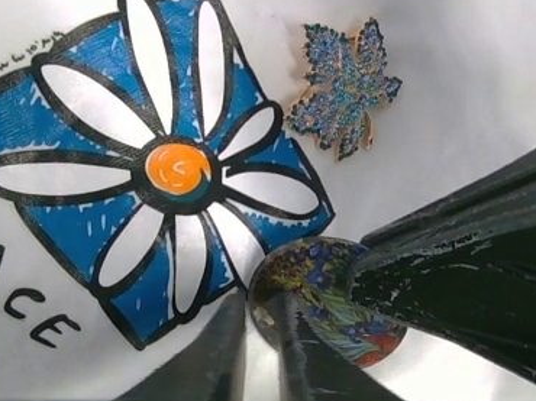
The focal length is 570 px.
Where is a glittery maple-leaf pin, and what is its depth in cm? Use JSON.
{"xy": [346, 78], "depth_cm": 16.0}
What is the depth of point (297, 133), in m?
0.154
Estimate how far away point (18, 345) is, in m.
0.127
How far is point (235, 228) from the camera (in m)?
0.147
